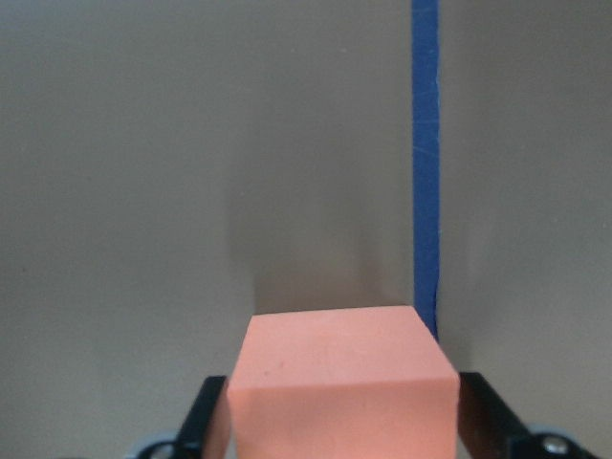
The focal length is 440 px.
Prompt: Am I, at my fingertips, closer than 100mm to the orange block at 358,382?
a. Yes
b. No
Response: a. Yes

